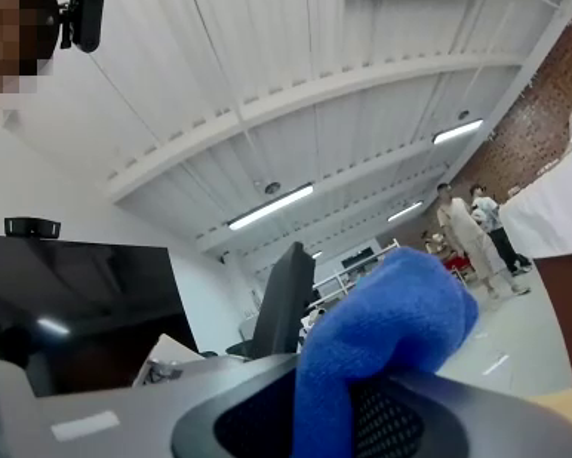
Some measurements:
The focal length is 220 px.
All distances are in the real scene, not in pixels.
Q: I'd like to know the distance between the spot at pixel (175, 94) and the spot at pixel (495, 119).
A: 16 ft
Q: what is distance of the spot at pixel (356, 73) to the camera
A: 6 ft
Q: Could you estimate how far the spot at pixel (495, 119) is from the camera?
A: 9 ft
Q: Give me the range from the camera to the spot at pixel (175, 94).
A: 5 ft
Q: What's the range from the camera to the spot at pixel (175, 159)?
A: 6 ft
